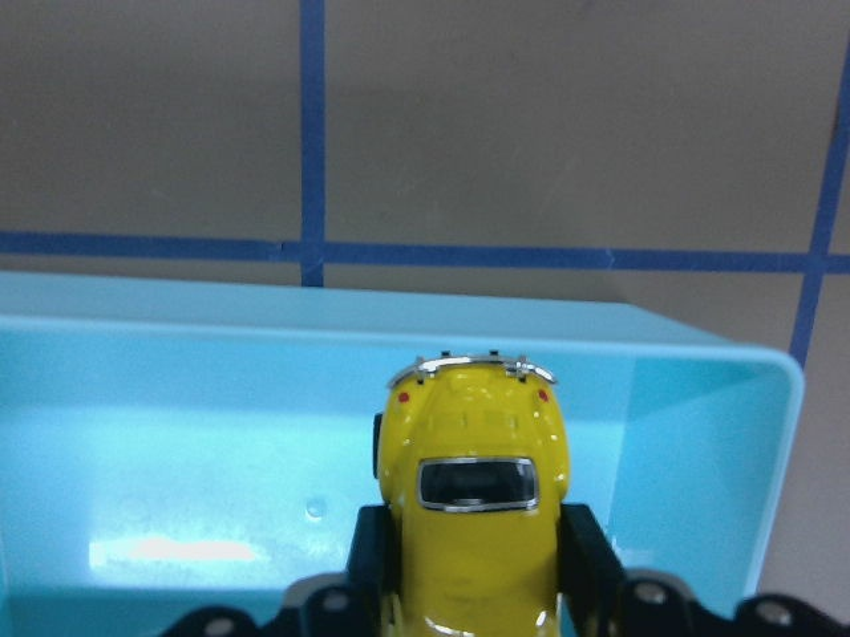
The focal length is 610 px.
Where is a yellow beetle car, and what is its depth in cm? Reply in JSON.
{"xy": [470, 458], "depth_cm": 13.7}
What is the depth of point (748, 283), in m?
0.29
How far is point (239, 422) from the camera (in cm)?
28.5
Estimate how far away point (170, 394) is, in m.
0.28
